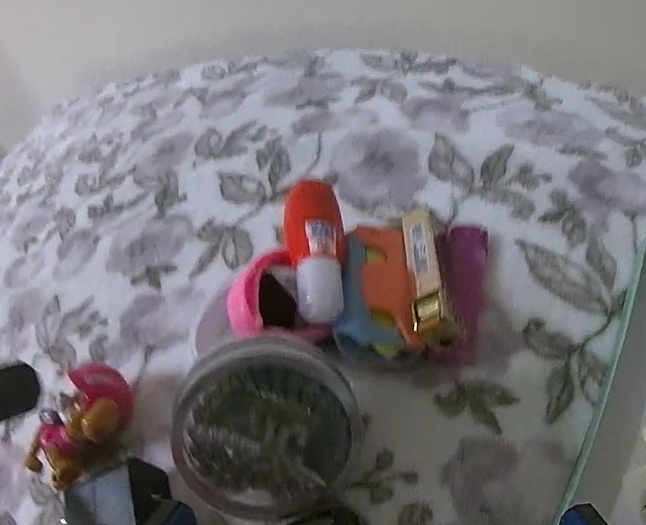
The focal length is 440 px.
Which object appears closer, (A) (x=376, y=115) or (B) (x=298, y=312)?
(B) (x=298, y=312)

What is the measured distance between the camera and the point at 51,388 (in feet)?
0.764

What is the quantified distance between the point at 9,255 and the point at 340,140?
1.104 feet

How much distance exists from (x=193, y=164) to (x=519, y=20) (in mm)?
305

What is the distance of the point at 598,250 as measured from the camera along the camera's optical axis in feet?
0.655

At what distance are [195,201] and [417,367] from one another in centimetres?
20.1

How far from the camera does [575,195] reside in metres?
0.226

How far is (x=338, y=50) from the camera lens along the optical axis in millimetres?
420

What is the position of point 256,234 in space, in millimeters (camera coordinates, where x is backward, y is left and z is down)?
(-262, 40, -18)

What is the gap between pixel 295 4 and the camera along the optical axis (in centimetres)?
42.5

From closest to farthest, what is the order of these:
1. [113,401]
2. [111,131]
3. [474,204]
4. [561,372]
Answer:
1. [561,372]
2. [113,401]
3. [474,204]
4. [111,131]

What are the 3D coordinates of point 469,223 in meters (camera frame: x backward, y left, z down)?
(-0.228, -0.078, -0.023)

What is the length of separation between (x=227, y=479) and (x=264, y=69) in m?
0.407

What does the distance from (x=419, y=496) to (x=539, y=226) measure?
155mm

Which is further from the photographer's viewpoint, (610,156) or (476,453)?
(610,156)

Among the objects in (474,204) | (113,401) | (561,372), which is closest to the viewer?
(561,372)

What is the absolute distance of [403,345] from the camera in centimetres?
17.1

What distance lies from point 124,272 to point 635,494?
0.313 metres

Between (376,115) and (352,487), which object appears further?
(376,115)

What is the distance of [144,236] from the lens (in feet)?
0.969

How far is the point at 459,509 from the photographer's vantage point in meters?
0.139

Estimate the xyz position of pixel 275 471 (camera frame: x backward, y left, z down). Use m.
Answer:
(-0.139, 0.018, 0.072)

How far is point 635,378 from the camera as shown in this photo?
0.492 ft
